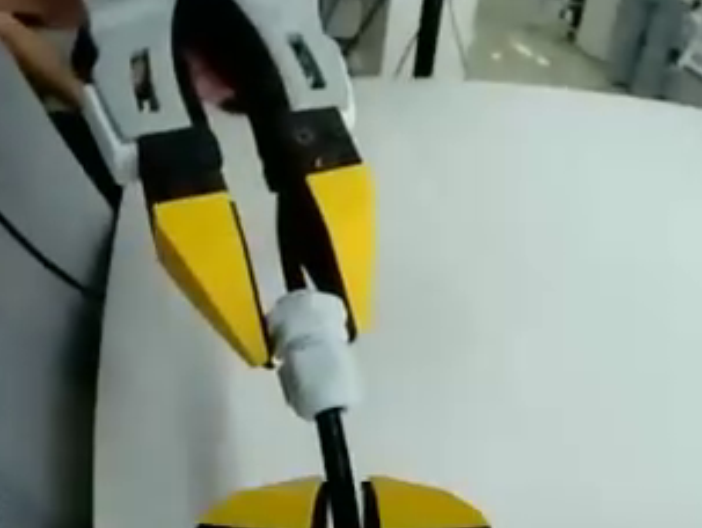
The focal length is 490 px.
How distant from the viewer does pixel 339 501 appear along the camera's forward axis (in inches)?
4.21

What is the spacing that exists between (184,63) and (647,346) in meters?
0.332

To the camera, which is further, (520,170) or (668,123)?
(668,123)

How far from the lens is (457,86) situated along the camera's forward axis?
0.610m

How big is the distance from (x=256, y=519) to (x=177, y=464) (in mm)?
152

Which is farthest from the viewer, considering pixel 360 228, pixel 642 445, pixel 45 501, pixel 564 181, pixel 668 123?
pixel 668 123

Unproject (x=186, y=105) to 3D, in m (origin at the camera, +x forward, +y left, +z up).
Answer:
(0.136, 0.049, 0.047)

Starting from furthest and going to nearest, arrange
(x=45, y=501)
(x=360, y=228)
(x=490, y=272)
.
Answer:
1. (x=490, y=272)
2. (x=45, y=501)
3. (x=360, y=228)

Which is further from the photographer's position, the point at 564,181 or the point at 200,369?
the point at 564,181

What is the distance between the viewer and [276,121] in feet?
0.481

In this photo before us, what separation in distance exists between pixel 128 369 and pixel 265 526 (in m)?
0.196

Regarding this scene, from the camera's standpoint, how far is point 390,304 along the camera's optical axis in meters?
0.306

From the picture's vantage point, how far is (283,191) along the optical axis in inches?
5.96

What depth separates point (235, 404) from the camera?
24.1 centimetres

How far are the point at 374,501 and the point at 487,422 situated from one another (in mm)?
171

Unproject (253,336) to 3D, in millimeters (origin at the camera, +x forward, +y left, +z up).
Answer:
(125, 25, -19)

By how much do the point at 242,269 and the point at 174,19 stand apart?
92mm

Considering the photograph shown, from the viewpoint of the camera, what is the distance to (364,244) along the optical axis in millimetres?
143

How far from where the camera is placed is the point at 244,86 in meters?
0.166

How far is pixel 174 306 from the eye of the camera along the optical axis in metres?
0.283

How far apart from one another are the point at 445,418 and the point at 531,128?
414 mm

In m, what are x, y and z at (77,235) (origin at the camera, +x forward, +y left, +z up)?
(0.300, 0.188, 0.018)

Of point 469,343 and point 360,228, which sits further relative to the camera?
point 469,343
